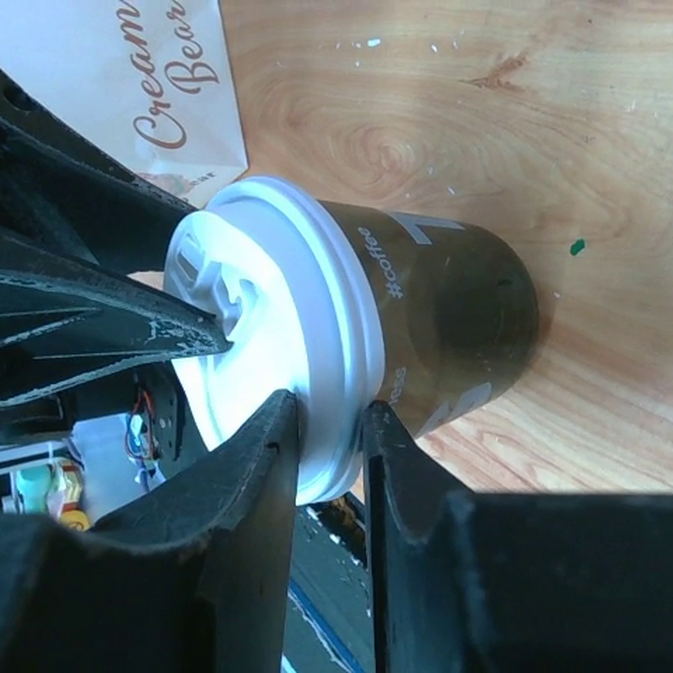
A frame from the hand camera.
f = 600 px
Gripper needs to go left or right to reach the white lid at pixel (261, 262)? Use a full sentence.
Horizontally, the white lid at pixel (261, 262) is offset from the gripper to the left.
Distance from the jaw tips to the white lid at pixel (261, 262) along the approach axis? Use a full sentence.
The gripper's remaining advance to be level with the white lid at pixel (261, 262) is 2.2 centimeters.
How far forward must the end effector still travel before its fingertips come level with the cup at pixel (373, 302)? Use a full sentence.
The fingertips would come level with the cup at pixel (373, 302) after a forward move of 1.3 centimeters.
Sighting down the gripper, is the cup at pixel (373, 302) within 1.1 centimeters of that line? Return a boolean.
False
